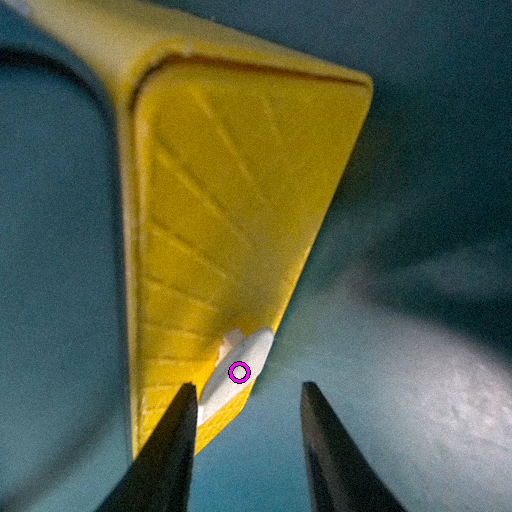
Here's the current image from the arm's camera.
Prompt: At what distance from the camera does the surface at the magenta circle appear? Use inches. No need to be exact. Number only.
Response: 4

